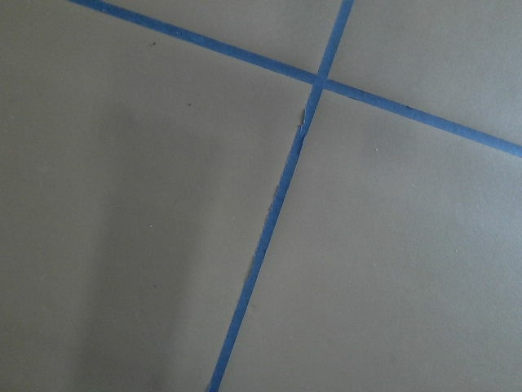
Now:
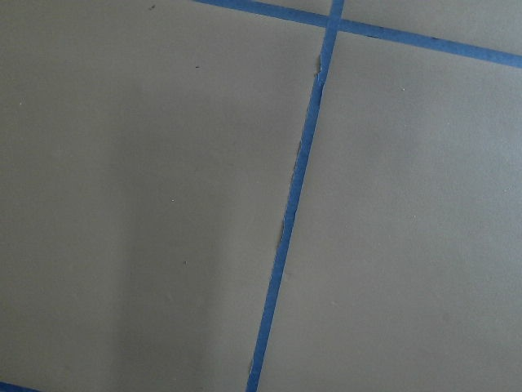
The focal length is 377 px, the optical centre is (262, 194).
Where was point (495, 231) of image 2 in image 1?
[443, 286]
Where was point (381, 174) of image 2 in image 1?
[348, 223]
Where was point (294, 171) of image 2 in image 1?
[268, 212]
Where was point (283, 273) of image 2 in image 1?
[248, 306]
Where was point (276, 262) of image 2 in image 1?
[243, 294]
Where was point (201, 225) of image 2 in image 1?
[176, 253]
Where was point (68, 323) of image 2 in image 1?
[34, 333]
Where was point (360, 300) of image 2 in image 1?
[316, 336]
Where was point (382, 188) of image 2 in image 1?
[348, 236]
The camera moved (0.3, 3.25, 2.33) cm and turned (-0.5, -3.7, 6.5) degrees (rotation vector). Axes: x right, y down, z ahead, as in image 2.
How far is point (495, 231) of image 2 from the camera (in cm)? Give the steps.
Same point in image 1: (443, 286)
Lens distortion: small
With the camera's turn undone = (443, 286) rotated by (0.5, 3.7, -6.5) degrees = (483, 263)
Shift in y = 263 - 231 = 32 px
Pixels from centre = 263 - 194 = 69 px
Depth = (focal length * move down - pixels from centre * move ahead) / shift = (377 * 3.25 - 69 * 2.33) / 32 = (1225.25 - 160.77) / 32 = 1064.48 / 32 = 33.3 cm
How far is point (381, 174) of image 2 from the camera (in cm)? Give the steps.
Same point in image 1: (348, 223)
Lens distortion: small
With the camera's turn undone = (348, 223) rotated by (0.5, 3.7, -6.5) degrees = (377, 209)
Shift in y = 209 - 174 = 35 px
Pixels from centre = 209 - 194 = 15 px
Depth = (focal length * move down - pixels from centre * move ahead) / shift = (377 * 3.25 - 15 * 2.33) / 35 = (1225.25 - 34.95) / 35 = 1190.3 / 35 = 34.0 cm
